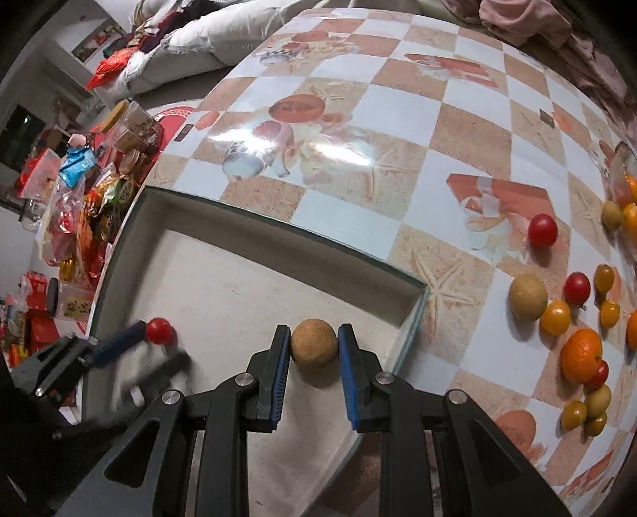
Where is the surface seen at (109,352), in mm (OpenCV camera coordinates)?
(-145, 58, 123)

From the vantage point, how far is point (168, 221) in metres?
0.182

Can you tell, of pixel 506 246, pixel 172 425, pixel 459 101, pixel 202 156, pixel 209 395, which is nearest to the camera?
pixel 172 425

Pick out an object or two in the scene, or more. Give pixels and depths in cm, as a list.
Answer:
- round brown fruit (313, 347): 10.9 cm

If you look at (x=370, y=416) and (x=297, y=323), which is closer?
(x=370, y=416)

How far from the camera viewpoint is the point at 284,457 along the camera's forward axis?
4.65 inches

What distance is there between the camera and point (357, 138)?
0.157 meters

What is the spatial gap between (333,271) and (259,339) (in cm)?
5.9

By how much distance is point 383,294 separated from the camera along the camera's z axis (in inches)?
5.05

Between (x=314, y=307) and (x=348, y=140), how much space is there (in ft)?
0.392

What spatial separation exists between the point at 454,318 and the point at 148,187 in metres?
0.233

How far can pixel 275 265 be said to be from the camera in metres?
0.148

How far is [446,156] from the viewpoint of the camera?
0.453ft

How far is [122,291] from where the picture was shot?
0.561 ft

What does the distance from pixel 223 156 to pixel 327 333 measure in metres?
0.170

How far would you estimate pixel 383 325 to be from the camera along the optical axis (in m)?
0.126

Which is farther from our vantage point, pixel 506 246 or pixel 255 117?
pixel 255 117

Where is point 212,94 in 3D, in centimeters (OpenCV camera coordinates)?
(-12.1, -21.5, 22.0)
